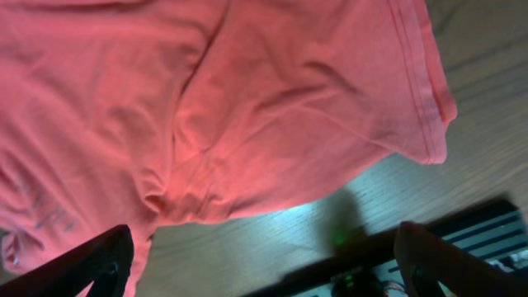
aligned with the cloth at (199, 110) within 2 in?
no
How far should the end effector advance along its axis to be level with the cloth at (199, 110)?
218 mm
